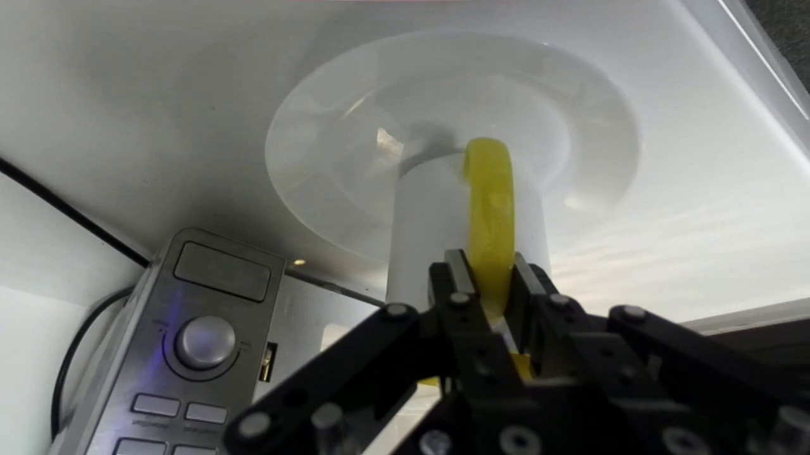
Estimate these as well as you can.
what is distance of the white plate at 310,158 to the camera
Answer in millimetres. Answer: 226 mm
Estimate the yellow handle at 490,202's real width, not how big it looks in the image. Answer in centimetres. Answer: 1.6 cm
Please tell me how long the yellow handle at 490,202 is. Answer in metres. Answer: 0.074 m
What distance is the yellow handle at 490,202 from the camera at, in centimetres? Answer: 15.9 cm
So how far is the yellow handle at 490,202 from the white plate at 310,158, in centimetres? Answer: 10.8 cm
